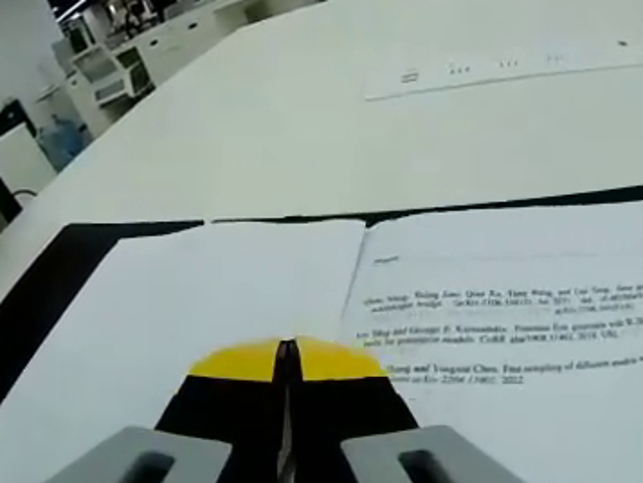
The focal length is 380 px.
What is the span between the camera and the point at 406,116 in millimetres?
246

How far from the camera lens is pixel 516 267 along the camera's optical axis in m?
0.126

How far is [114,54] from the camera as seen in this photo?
2498 mm

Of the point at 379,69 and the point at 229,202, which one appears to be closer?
the point at 229,202

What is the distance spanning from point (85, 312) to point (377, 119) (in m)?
0.231

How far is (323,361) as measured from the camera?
96 millimetres

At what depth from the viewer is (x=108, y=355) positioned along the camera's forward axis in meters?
0.163

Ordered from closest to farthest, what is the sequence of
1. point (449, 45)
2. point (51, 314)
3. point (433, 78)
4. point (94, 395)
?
1. point (94, 395)
2. point (51, 314)
3. point (433, 78)
4. point (449, 45)

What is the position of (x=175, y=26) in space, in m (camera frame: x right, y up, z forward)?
(-0.964, 1.420, 2.106)

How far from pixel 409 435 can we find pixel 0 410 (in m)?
0.228

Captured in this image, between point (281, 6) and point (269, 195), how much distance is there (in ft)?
10.966

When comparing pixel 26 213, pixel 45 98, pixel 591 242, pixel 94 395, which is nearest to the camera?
pixel 591 242

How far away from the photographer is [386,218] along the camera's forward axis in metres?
0.181

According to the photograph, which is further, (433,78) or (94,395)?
(433,78)

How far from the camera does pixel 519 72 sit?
0.239 meters

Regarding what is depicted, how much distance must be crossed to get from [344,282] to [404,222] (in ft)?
0.122

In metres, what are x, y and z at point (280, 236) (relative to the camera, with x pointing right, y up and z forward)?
(-0.020, 0.002, 0.188)

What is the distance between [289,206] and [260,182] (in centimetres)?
4.0

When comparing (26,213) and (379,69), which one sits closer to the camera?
(379,69)

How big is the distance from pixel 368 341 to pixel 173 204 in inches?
7.59

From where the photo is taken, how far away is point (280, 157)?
260 millimetres

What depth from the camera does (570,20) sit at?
11.19 inches

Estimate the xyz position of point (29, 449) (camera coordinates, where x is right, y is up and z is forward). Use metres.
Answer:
(-0.135, -0.112, 0.125)
